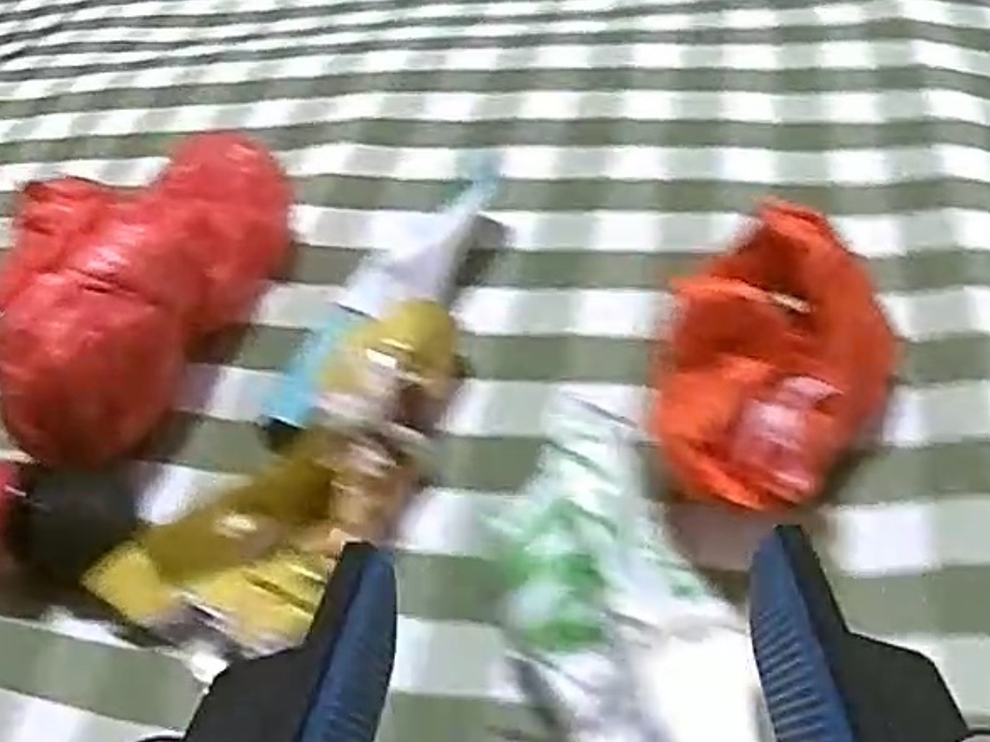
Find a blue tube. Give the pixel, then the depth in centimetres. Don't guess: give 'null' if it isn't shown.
400,274, 22.0 centimetres
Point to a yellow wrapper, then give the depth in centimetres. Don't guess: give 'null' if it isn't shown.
321,494, 17.6 centimetres
